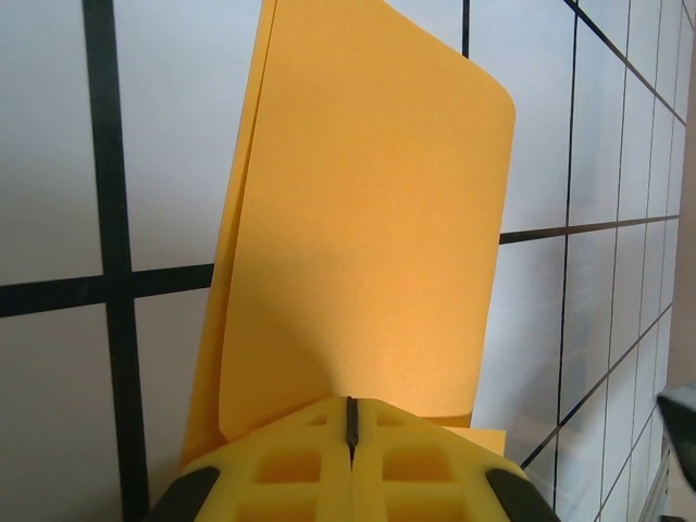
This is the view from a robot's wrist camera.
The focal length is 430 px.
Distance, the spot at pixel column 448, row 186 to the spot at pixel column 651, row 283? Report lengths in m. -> The spot at pixel column 448, row 186 and the spot at pixel column 651, row 283 sit about 0.367 meters from each other.
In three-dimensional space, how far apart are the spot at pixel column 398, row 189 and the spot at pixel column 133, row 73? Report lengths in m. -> As the crow flies, the spot at pixel column 398, row 189 to the spot at pixel column 133, row 73 is 0.064 meters.
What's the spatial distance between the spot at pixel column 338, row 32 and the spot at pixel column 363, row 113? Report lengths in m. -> The straight-line distance between the spot at pixel column 338, row 32 and the spot at pixel column 363, row 113 is 0.017 meters.
